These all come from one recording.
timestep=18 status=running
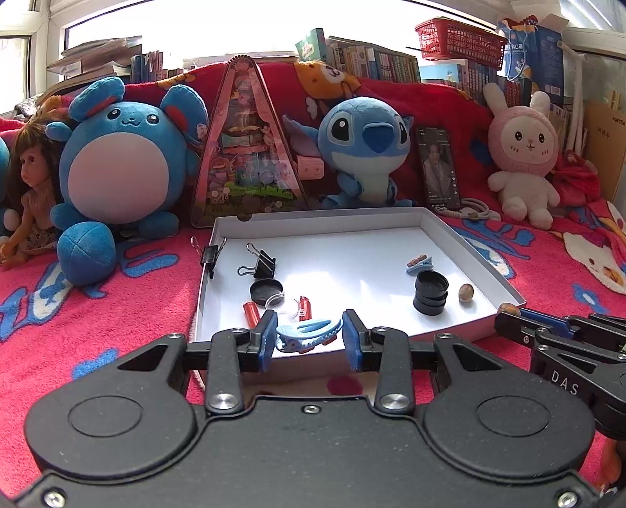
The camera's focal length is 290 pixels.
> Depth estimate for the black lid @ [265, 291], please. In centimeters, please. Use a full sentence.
The z-distance from the camera to the black lid @ [265, 291] is 27.7 centimetres.
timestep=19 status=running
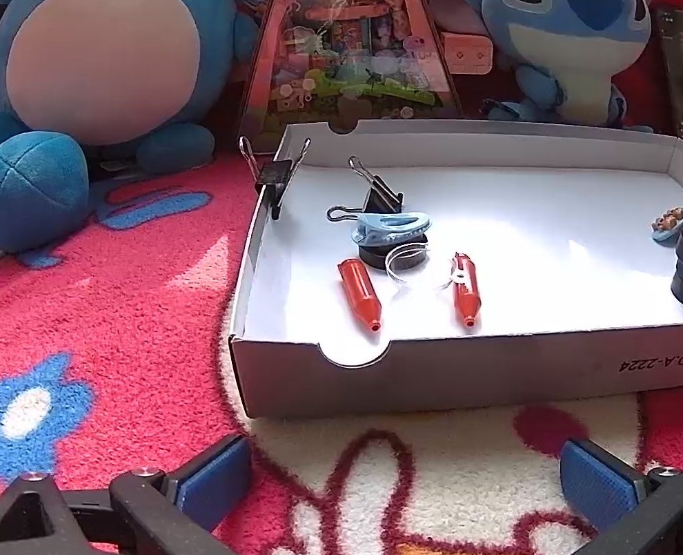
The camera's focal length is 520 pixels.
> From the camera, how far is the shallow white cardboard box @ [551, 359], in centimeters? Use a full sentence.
Relative to the camera, the shallow white cardboard box @ [551, 359] sits at a depth of 15.4 centimetres.
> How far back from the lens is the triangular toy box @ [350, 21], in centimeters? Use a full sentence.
The camera depth at the triangular toy box @ [350, 21] is 36.0 centimetres.
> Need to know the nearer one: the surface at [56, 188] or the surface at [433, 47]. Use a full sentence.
Between the surface at [56, 188] and the surface at [433, 47], the one more in the foreground is the surface at [56, 188].
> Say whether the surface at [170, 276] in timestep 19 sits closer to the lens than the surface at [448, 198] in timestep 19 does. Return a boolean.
true
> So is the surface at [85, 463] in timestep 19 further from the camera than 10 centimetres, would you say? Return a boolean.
true
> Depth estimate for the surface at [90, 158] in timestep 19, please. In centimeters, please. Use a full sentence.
The distance from the camera to the surface at [90, 158] in timestep 19 comes out to 36.8 centimetres.
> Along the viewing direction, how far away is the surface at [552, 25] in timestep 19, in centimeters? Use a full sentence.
The camera sees the surface at [552, 25] in timestep 19 at a depth of 33.0 centimetres.
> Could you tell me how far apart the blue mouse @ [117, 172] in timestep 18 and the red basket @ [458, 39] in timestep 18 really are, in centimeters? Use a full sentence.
The straight-line distance between the blue mouse @ [117, 172] in timestep 18 and the red basket @ [458, 39] in timestep 18 is 68.5 centimetres.
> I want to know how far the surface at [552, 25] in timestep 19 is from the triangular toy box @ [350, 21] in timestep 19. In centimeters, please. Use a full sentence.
The real-world distance between the surface at [552, 25] in timestep 19 and the triangular toy box @ [350, 21] in timestep 19 is approximately 15.2 centimetres.
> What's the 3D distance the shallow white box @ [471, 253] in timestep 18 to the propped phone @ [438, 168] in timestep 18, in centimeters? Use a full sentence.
The distance from the shallow white box @ [471, 253] in timestep 18 to the propped phone @ [438, 168] in timestep 18 is 24.9 centimetres.
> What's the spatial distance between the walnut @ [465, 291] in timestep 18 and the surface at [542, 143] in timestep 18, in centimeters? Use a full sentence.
A straight line from the walnut @ [465, 291] in timestep 18 to the surface at [542, 143] in timestep 18 would be 41.2 centimetres long.
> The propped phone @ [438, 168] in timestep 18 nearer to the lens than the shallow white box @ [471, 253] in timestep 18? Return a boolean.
false
